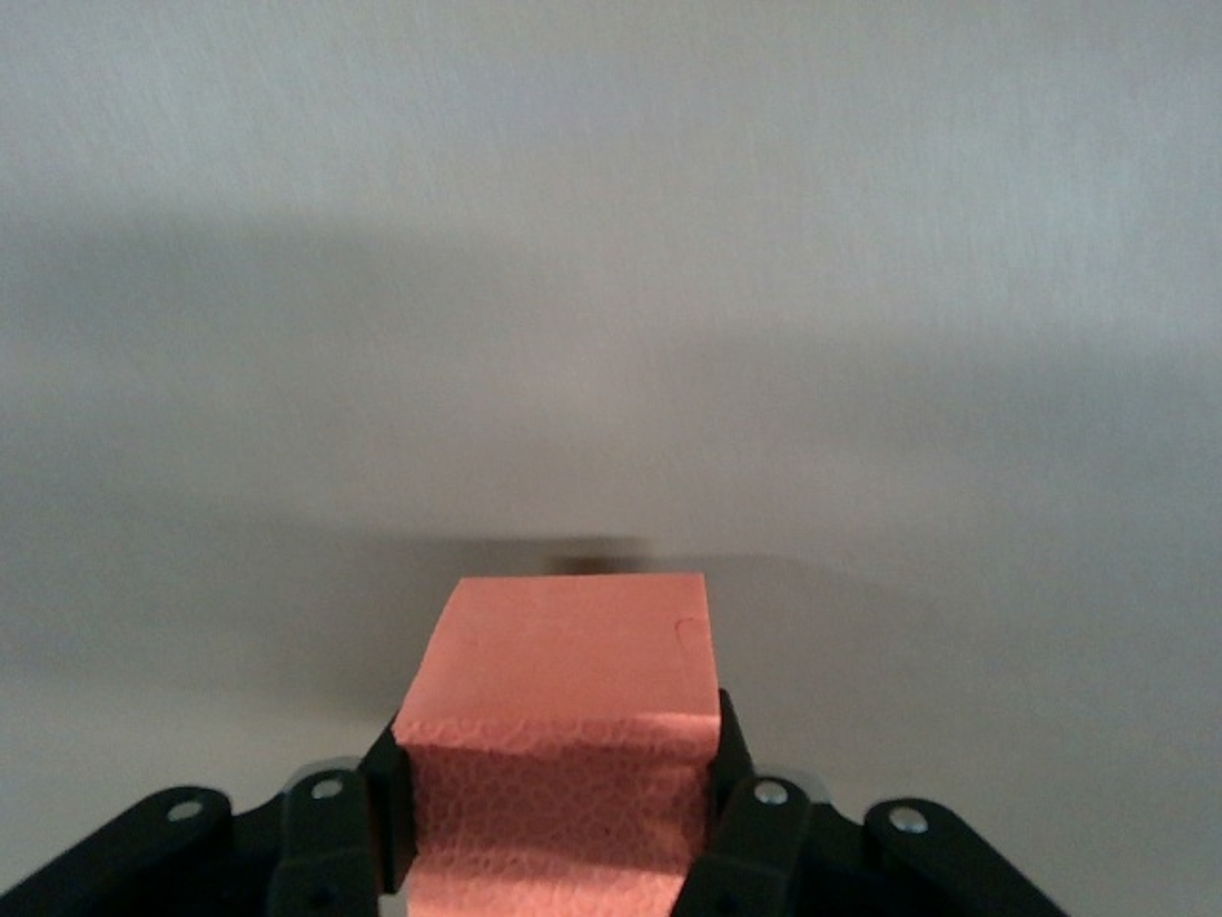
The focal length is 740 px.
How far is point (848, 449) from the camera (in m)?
0.203
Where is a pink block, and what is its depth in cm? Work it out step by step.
Pixel: (558, 725)
Edges: (401, 746), (715, 746)
Size in the image = 715 - 401 = 314 px
Actual size ≈ 5.5 cm
Depth = focal length × actual size / size in the image = 740 × 5.5 / 314 = 13.0 cm
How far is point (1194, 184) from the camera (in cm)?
18.0
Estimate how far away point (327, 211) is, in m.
0.190
